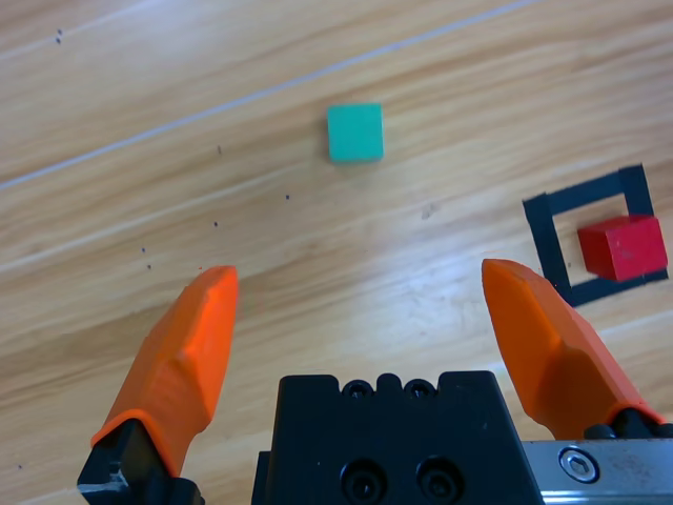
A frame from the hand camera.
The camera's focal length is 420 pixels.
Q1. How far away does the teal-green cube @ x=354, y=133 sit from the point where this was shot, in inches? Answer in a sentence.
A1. The distance from the camera to the teal-green cube @ x=354, y=133 is 12.1 inches.

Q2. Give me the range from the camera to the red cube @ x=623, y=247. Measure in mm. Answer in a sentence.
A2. From the lens, the red cube @ x=623, y=247 is about 310 millimeters away.

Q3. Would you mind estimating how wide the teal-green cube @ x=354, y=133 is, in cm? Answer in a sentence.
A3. The true width of the teal-green cube @ x=354, y=133 is 4.1 centimeters.

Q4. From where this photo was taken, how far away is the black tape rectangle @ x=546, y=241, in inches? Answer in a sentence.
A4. The camera is separated from the black tape rectangle @ x=546, y=241 by 13.8 inches.

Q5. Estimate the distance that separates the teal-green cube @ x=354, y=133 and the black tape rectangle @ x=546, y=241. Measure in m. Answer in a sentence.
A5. A string stretched from the teal-green cube @ x=354, y=133 to the black tape rectangle @ x=546, y=241 would measure 0.189 meters.

